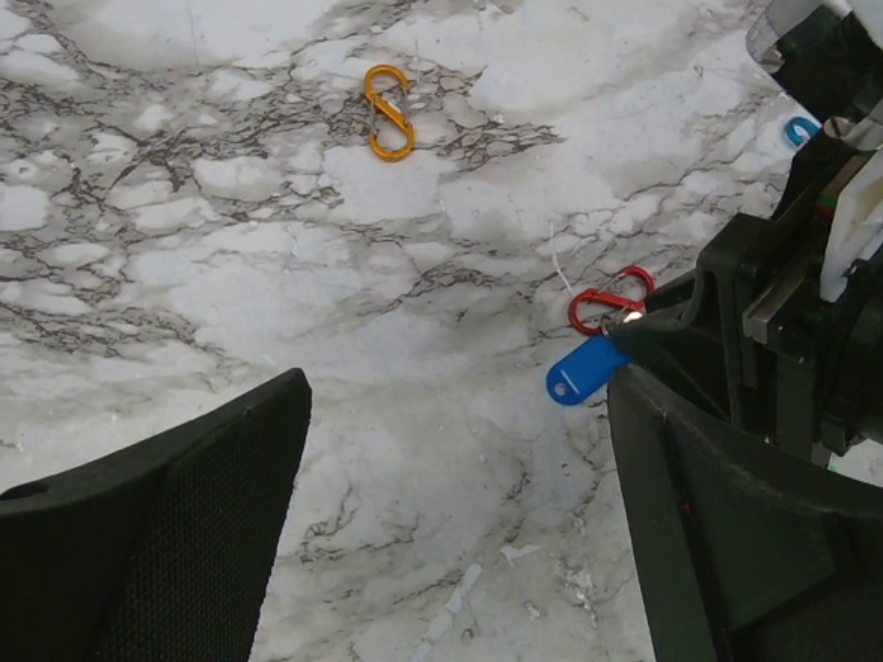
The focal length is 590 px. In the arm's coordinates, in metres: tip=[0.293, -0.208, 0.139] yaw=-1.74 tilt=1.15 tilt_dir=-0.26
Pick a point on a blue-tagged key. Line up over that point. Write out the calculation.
Blue-tagged key: pixel (583, 371)
Going straight down, the gripper lands at: (412, 422)
Offset right in the image ≈ 0.082 m
Offset up in the image ≈ 0.025 m
Image right, in the arm's axes = (cos(yaw), sin(yaw)) = (cos(-1.74), sin(-1.74)) = (-0.168, -0.986)
Image up, in the arm's axes = (-sin(yaw), cos(yaw)) = (0.986, -0.168)
Move = offset right × image right + offset up × image up = 0.082 × (-0.168, -0.986) + 0.025 × (0.986, -0.168) = (0.011, -0.085) m
Target = tip + move = (0.293, -0.208) + (0.011, -0.085) = (0.304, -0.293) m
Distance to move = √(0.011² + (-0.085)²) = 0.086 m
Lined up before moving (within 0.02 m)? 0.086 ≥ 0.02, so no
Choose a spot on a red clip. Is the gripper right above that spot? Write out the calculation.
Red clip: pixel (594, 296)
Going straight down, the gripper lands at: (412, 422)
Offset right in the image ≈ 0.089 m
Offset up in the image ≈ 0.063 m
Image right, in the arm's axes = (cos(yaw), sin(yaw)) = (cos(-1.74), sin(-1.74)) = (-0.168, -0.986)
Image up, in the arm's axes = (-sin(yaw), cos(yaw)) = (0.986, -0.168)
Move = offset right × image right + offset up × image up = 0.089 × (-0.168, -0.986) + 0.063 × (0.986, -0.168) = (0.047, -0.098) m
Target = tip + move = (0.293, -0.208) + (0.047, -0.098) = (0.340, -0.306) m
Distance to move = √(0.047² + (-0.098)²) = 0.109 m
Lined up (within 0.02 m)? 0.109 ≥ 0.02, so no
